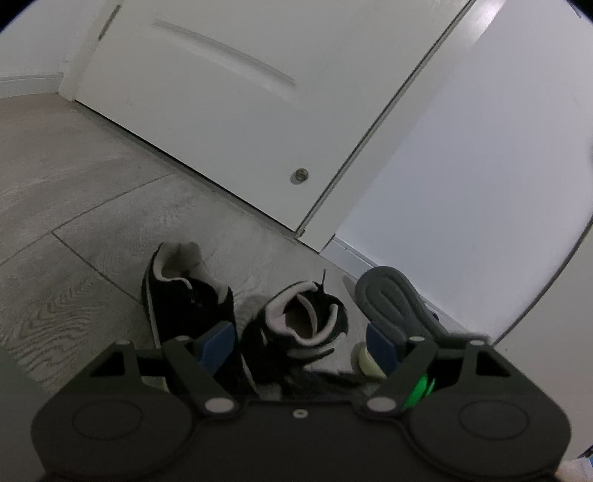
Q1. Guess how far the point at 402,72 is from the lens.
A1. Close to 47.9 centimetres.

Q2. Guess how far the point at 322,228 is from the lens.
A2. Close to 65.2 centimetres.

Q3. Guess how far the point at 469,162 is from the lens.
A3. Close to 57.3 centimetres.

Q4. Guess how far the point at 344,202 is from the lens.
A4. Close to 62.3 centimetres.

